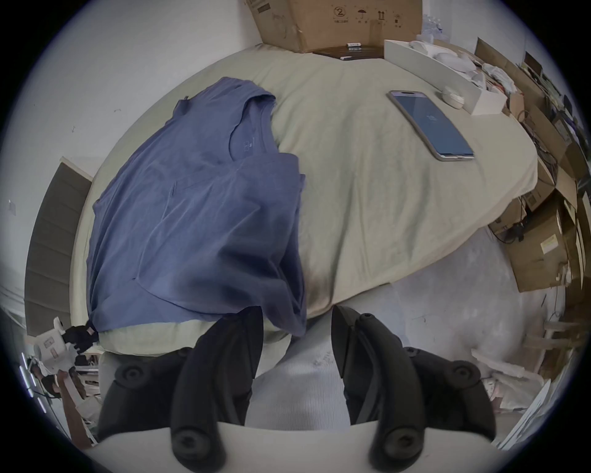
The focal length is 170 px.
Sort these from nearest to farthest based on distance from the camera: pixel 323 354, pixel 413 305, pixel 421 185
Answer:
pixel 323 354, pixel 421 185, pixel 413 305

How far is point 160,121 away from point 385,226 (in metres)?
0.67

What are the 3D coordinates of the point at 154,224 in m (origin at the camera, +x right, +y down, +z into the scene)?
(-0.204, -0.017, 0.201)

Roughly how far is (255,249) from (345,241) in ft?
0.25

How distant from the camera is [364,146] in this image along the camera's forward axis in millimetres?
170

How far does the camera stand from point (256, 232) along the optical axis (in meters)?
0.15

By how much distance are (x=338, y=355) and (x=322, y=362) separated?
35mm

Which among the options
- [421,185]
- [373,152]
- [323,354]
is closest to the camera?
[323,354]

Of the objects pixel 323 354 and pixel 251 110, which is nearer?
pixel 323 354

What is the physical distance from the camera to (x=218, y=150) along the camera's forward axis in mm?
218

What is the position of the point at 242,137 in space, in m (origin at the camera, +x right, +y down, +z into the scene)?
(-0.075, -0.141, 0.215)

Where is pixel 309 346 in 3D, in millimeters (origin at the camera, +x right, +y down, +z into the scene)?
(12, 93, 130)

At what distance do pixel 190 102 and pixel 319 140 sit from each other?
45.1cm

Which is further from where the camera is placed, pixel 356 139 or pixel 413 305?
pixel 413 305

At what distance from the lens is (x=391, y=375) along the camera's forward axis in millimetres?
43

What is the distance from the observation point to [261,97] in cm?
22.9

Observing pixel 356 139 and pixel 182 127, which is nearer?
pixel 356 139

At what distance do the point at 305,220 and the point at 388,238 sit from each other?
0.248 ft

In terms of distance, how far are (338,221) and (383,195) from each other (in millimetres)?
52

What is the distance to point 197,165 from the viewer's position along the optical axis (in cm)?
21.8

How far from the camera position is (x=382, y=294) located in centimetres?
14.2

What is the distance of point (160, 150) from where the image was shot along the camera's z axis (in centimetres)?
27.9

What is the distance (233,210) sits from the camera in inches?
6.69
